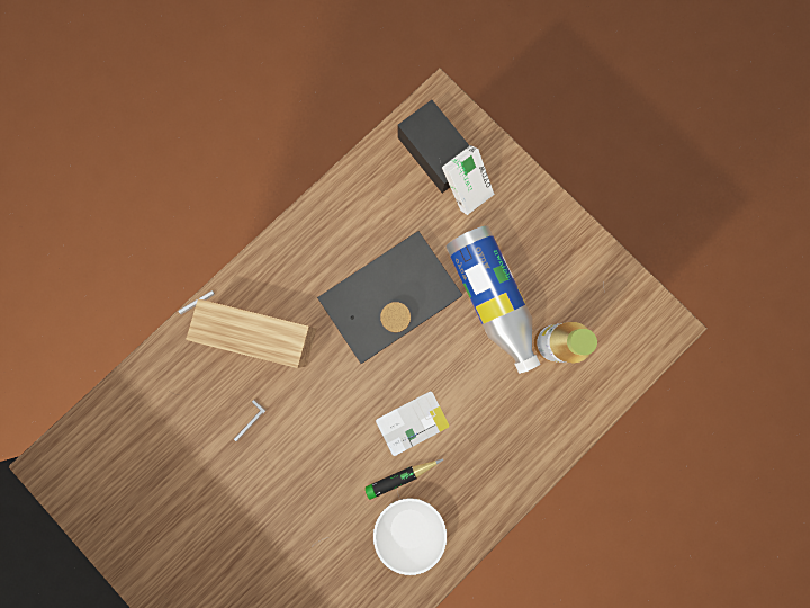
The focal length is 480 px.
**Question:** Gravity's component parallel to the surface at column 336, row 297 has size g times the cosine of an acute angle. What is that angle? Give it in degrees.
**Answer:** 90 deg

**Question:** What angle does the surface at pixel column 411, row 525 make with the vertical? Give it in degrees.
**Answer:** 90 deg

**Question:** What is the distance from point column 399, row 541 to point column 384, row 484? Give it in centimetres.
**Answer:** 7.9 cm

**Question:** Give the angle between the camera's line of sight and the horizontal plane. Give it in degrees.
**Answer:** 85 deg

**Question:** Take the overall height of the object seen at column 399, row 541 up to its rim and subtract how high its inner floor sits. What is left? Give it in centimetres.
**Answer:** 2.6 cm

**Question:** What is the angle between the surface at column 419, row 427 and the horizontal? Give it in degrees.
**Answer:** 0 deg

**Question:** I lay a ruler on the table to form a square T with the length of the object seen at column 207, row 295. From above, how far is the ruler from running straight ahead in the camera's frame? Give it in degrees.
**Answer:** 31 deg

